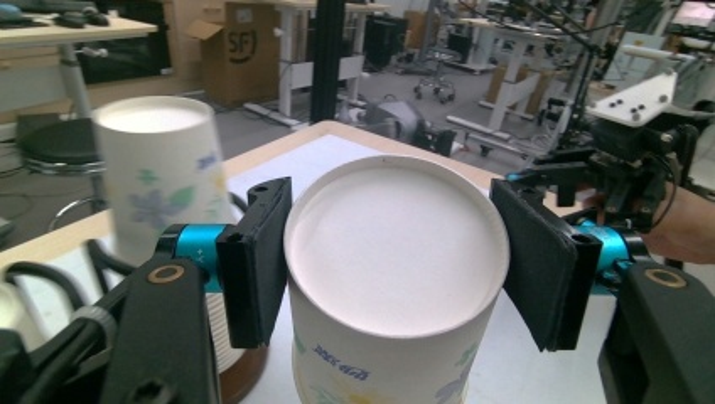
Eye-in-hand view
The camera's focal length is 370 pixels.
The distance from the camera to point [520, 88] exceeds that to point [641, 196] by 277.9 cm.
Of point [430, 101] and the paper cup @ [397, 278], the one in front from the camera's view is the paper cup @ [397, 278].
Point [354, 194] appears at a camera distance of 9.8 cm.
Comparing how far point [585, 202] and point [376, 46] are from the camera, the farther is point [376, 46].
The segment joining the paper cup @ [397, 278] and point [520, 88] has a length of 344.0 cm.
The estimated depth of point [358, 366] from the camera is 8.1 cm.
